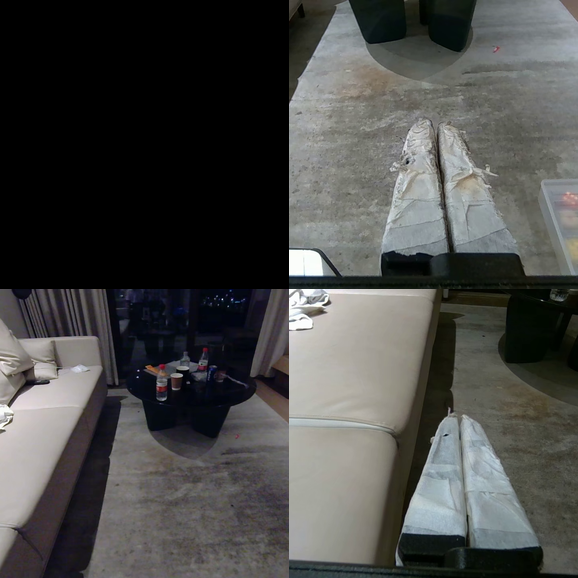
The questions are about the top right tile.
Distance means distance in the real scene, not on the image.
Question: Calculate the distance from the point at (343, 97) to the point at (525, 118).
Answer: I'd say 76.6 cm.

Question: Does the camera see the point at (311, 209) from a shorter distance than the point at (410, 90)? Reply YES or NO.
Answer: YES

Question: Looking at this photo, what's the depth of the point at (343, 97)?
Answer: Estimated at 111.8 cm.

Question: Between the point at (410, 90) and the point at (397, 86), how far is it?
Answer: About 7.0 cm.

Question: does the point at (576, 167) sit closer to the lens than the point at (576, 234) does
Reply YES or NO.
Answer: NO

Question: Camera distance of the point at (525, 118)?
Answer: Its depth is about 102.0 cm.

Question: What depth does the camera see the point at (397, 86) at?
Answer: Somewhere near 116.2 cm.

